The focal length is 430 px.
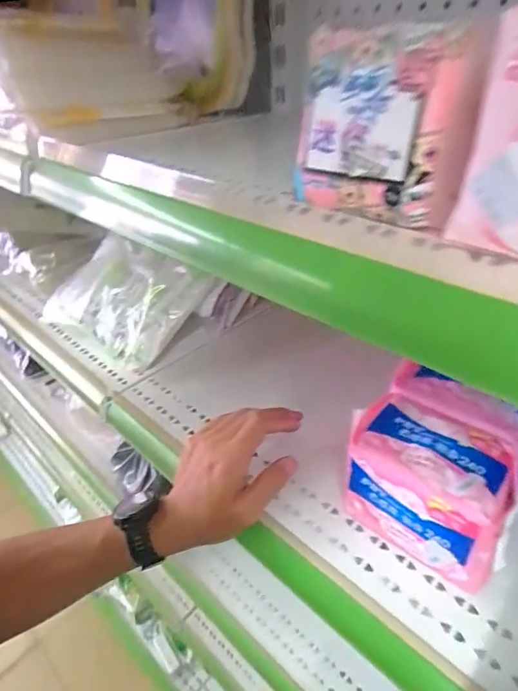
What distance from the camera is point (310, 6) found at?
0.491m

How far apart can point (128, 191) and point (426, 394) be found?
0.294 m

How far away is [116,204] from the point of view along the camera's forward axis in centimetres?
31.5

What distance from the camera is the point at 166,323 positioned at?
57.5cm

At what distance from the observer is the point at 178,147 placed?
523 millimetres

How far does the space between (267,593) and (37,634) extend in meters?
1.166

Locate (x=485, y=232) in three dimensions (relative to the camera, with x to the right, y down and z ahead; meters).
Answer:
(0.090, -0.045, 0.172)

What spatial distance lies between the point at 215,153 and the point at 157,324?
24.4cm

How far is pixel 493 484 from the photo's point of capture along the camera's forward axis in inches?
12.51

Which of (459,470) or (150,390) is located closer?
(459,470)

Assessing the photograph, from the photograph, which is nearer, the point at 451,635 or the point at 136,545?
the point at 451,635

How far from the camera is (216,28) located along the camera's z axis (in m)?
0.513

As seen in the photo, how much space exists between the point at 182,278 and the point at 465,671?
19.94 inches

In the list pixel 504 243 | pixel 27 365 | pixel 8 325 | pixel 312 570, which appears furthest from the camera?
pixel 27 365

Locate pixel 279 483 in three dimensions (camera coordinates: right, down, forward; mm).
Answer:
(19, 125, 391)

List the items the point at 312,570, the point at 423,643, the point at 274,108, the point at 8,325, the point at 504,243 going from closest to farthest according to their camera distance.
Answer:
the point at 504,243 → the point at 423,643 → the point at 312,570 → the point at 274,108 → the point at 8,325

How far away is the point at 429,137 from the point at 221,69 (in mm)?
441

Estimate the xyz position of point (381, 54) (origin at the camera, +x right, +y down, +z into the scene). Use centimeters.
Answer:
(5.2, -12.5, 18.6)

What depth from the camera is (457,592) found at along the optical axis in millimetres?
340

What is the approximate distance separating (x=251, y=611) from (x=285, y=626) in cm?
5.2

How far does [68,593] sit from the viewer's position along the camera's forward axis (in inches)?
14.86

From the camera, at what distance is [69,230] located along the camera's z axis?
0.875 m
